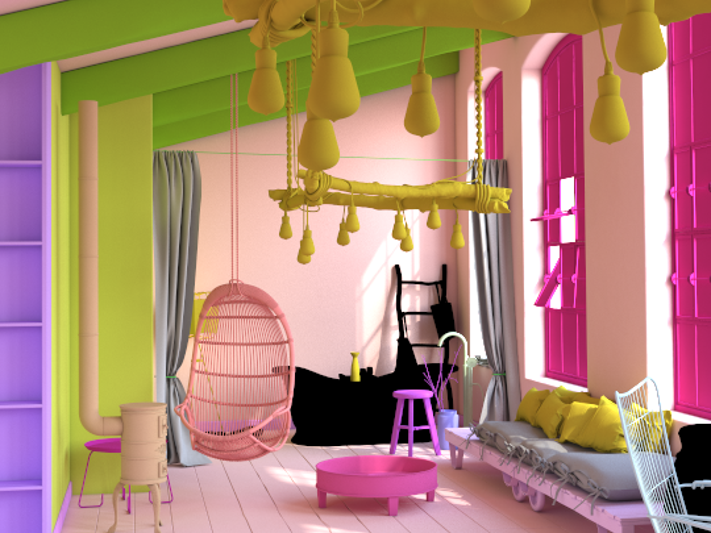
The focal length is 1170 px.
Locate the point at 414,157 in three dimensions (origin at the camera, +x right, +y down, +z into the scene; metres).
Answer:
(0.64, -1.20, 12.76)

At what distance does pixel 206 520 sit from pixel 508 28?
5.56 metres

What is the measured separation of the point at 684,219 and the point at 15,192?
439cm

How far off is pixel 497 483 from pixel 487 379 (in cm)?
255

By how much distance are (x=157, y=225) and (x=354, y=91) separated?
330 inches

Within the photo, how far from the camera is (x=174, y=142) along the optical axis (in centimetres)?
1214

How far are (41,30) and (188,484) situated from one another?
175 inches

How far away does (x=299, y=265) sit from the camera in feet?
41.1

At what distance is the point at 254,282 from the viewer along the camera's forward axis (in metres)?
12.4

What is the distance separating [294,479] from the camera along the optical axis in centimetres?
951

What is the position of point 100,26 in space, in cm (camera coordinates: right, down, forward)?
(-133, -125, 604)

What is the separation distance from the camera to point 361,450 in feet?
36.1

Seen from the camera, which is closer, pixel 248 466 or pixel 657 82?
pixel 657 82

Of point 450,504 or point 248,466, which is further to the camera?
point 248,466

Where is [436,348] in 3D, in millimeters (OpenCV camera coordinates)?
(884, 890, 12798)

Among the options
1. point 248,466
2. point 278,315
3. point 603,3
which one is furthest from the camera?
point 248,466

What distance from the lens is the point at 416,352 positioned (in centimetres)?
1276

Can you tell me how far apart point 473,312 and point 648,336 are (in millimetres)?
4368

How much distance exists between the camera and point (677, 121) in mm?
8054

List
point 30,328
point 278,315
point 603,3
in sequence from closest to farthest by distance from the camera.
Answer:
point 603,3 → point 30,328 → point 278,315

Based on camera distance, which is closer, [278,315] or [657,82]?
[657,82]

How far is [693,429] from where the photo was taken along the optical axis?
643 cm

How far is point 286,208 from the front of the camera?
875cm
